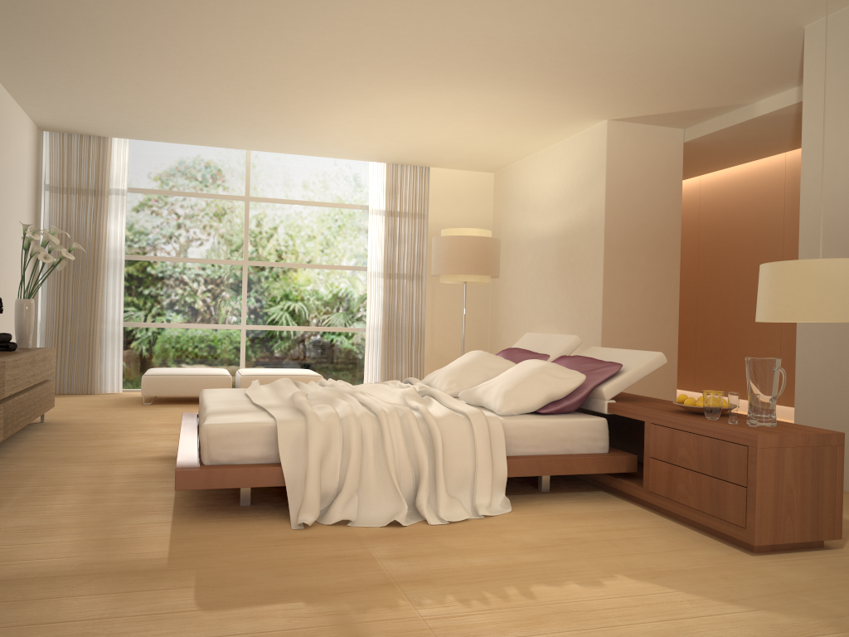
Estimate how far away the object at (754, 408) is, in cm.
350.7
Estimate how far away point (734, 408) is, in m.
3.553
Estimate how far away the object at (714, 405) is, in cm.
372.9
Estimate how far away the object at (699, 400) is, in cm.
399.0
